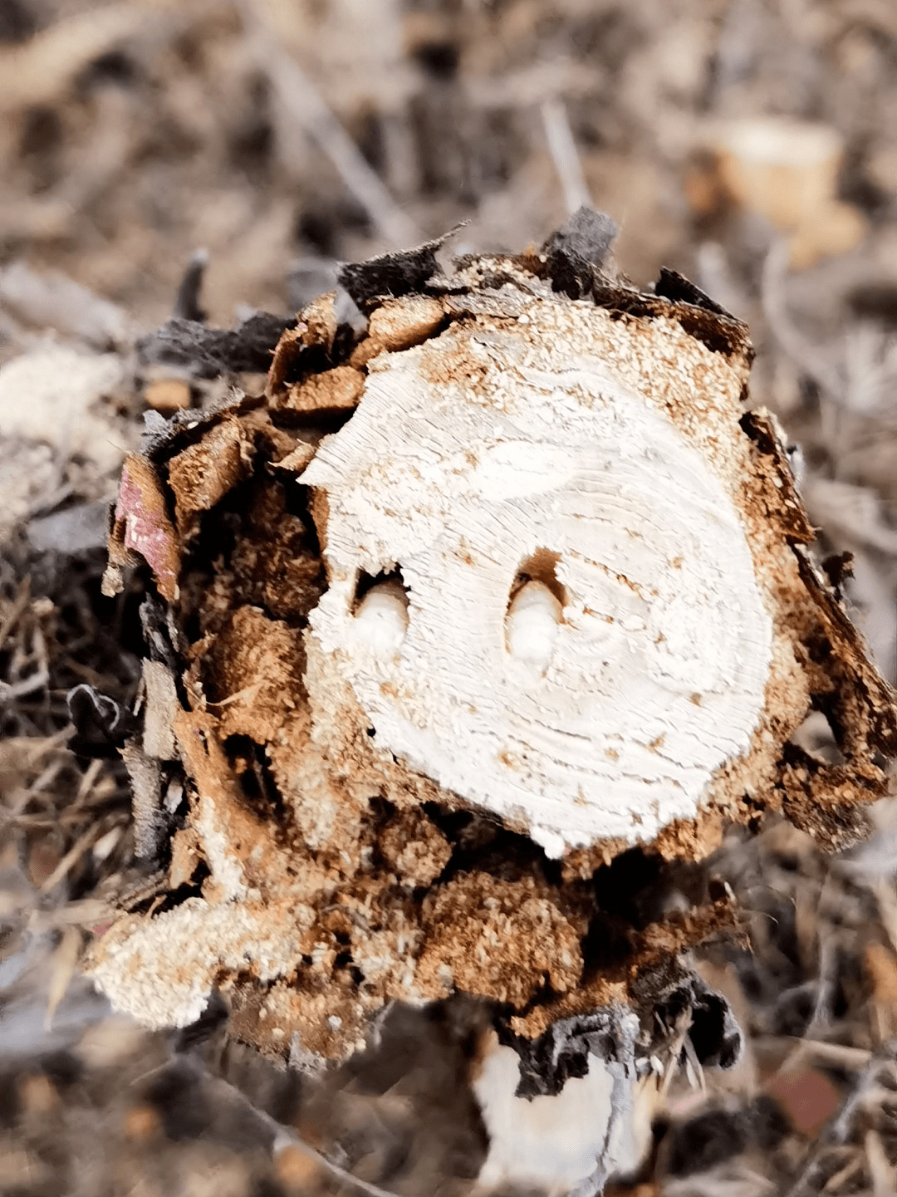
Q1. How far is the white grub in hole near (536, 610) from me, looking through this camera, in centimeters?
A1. 16.9 cm

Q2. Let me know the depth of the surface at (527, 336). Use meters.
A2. 0.174 m

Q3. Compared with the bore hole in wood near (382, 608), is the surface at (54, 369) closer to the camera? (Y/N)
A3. N

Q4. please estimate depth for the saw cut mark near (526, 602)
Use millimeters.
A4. 170 mm

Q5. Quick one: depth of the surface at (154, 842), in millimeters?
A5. 176 mm

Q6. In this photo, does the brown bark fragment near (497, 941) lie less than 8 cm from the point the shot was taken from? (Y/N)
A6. N

